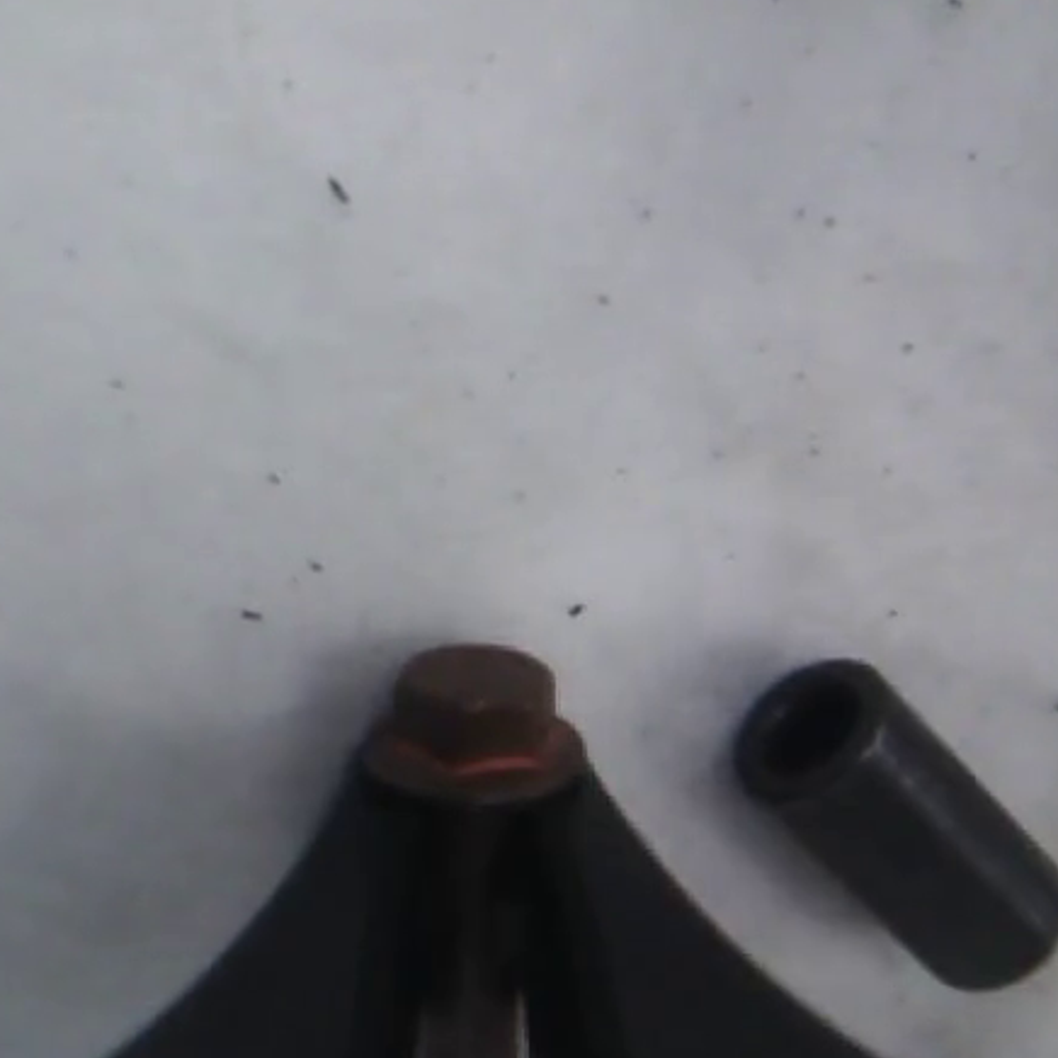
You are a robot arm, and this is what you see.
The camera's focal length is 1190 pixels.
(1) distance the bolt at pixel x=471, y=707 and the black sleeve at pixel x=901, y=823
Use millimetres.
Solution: 43 millimetres
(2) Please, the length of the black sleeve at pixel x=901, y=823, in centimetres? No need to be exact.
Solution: 4 centimetres
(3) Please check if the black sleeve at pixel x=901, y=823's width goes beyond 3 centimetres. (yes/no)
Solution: No
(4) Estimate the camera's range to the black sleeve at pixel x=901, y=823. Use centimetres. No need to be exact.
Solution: 11 centimetres
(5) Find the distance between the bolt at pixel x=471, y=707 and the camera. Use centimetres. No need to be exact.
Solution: 10 centimetres
